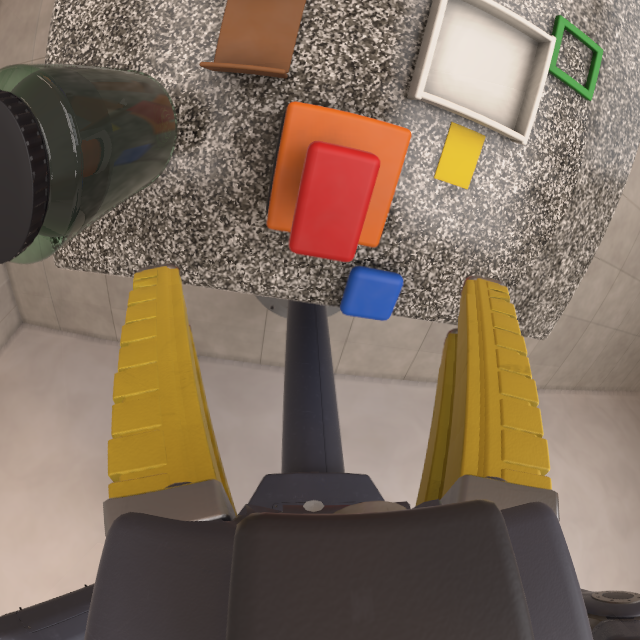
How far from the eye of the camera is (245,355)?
183.8 cm

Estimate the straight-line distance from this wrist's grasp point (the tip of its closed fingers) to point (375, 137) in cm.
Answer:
28.7

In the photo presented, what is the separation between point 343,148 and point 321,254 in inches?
3.66

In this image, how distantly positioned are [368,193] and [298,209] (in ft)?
0.192

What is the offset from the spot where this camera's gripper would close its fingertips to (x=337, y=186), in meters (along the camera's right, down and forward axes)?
(0.012, -0.100, 0.099)

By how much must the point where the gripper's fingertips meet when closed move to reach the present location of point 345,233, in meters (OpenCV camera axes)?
(0.020, -0.068, 0.124)

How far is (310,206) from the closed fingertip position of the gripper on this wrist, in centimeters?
13.9

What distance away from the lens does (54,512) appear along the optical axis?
87.1 centimetres

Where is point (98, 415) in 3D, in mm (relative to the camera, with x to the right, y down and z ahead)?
(-1088, 469, 1317)

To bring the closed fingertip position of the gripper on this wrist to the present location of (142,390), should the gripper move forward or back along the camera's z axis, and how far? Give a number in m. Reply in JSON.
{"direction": "back", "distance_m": 0.074}

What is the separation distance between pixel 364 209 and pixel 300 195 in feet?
0.176

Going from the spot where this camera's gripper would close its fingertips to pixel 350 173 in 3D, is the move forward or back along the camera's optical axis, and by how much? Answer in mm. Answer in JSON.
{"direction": "forward", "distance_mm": 93}

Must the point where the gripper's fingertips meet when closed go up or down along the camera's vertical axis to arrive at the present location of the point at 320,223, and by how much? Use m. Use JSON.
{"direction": "up", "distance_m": 0.074}

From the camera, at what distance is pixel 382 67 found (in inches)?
13.19

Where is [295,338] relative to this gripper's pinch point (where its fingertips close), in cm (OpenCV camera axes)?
(-7.8, 6.3, 87.8)

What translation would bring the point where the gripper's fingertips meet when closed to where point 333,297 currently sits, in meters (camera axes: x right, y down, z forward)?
(0.021, -0.032, 0.399)

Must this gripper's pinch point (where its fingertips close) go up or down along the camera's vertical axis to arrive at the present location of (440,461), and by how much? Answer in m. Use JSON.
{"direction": "down", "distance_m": 0.051}

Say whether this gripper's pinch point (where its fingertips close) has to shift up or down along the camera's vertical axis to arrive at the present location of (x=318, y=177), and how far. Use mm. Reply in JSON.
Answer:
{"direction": "up", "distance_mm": 106}

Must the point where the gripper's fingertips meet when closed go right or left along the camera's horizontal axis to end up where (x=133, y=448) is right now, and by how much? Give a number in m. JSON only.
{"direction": "left", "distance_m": 0.041}

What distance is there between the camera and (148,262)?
48.5 cm
